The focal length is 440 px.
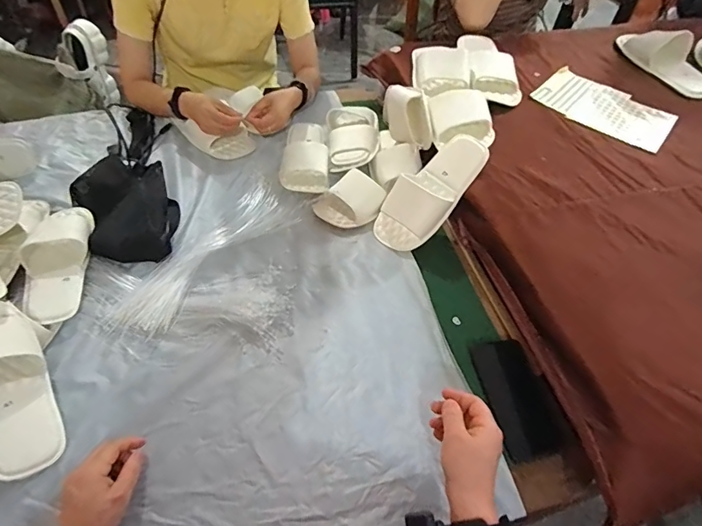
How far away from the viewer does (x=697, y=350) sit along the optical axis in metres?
0.547

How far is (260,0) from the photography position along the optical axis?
3.295 feet

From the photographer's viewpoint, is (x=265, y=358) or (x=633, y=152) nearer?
(x=265, y=358)

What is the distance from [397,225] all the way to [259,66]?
665 mm

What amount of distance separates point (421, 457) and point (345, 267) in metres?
0.319

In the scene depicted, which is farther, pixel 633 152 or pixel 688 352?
pixel 633 152

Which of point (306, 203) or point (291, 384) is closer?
point (291, 384)

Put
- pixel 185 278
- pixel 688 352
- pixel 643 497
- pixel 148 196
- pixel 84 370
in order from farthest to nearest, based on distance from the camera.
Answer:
pixel 148 196
pixel 185 278
pixel 84 370
pixel 688 352
pixel 643 497

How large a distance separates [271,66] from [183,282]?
29.40 inches

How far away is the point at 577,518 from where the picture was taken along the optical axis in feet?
3.690

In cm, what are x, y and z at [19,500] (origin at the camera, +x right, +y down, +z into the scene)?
(-39.8, 28.5, 50.6)

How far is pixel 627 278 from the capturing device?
2.000 ft

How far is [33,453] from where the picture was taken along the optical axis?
52.7 centimetres

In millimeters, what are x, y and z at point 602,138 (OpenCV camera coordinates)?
(475, -236, 861)

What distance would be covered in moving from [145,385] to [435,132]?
25.40 inches

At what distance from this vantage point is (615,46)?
3.613 ft

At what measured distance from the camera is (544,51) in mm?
1121

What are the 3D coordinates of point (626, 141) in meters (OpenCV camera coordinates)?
(0.521, -0.232, 0.866)

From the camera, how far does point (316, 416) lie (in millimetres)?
593

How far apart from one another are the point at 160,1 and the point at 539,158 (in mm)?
863

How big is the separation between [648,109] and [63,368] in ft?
3.853

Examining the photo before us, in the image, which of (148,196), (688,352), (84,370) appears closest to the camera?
(688,352)

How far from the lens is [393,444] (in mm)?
578
